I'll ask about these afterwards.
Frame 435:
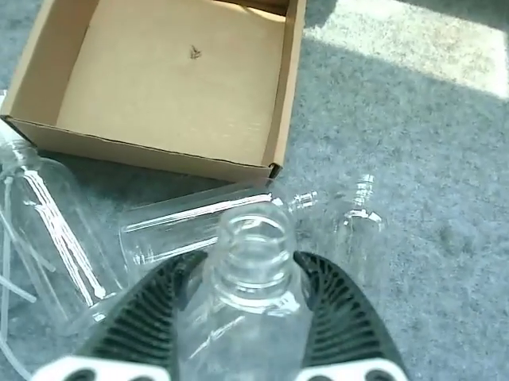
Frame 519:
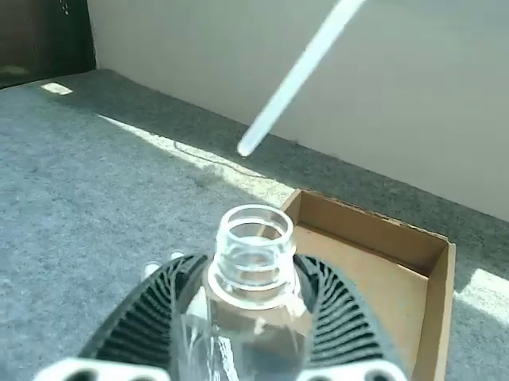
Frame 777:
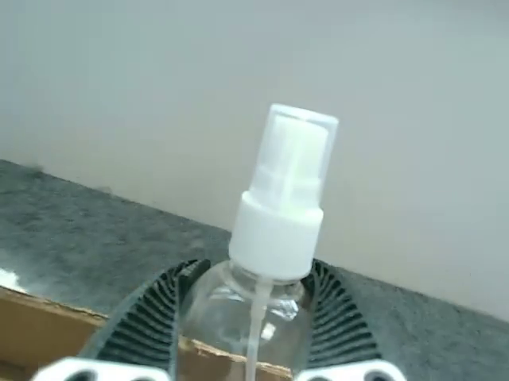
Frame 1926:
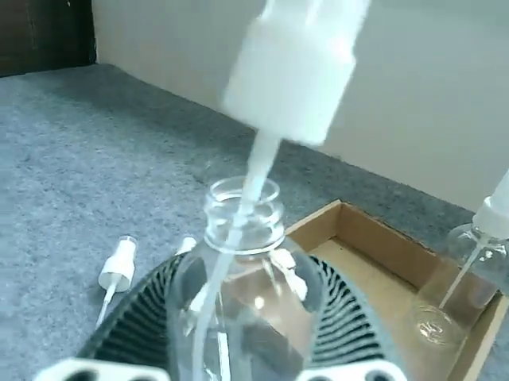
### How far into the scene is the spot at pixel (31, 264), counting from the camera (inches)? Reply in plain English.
The distance from the camera to the spot at pixel (31, 264) comes out to 11.1 inches.

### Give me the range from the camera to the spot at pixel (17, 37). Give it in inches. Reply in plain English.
Relative to the camera, the spot at pixel (17, 37) sits at a depth of 22.8 inches.

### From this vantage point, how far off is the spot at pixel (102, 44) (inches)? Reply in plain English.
The z-distance from the camera to the spot at pixel (102, 44) is 26.8 inches.

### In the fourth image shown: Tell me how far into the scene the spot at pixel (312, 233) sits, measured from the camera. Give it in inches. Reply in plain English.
Along the camera's viewing axis, the spot at pixel (312, 233) is 12.6 inches out.

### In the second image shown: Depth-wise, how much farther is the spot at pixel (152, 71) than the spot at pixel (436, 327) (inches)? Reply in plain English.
From the camera, the spot at pixel (152, 71) is more distant than the spot at pixel (436, 327) by 15.2 inches.

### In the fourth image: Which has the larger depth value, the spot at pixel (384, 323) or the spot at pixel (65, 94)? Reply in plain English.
As for the spot at pixel (384, 323) and the spot at pixel (65, 94), the farther away is the spot at pixel (65, 94).

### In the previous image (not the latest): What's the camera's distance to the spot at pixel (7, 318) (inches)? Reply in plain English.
The distance from the camera to the spot at pixel (7, 318) is 5.9 inches.

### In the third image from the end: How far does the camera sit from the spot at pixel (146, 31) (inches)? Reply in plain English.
Looking through the camera, the spot at pixel (146, 31) is about 24.1 inches away.

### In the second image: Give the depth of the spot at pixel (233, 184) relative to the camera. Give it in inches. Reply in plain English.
From where the picture was taken, the spot at pixel (233, 184) is about 17.1 inches away.

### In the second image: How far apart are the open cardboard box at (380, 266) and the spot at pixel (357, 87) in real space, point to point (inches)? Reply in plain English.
As the crow flies, the open cardboard box at (380, 266) to the spot at pixel (357, 87) is 9.3 inches.

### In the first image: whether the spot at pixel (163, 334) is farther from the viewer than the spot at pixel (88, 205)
no

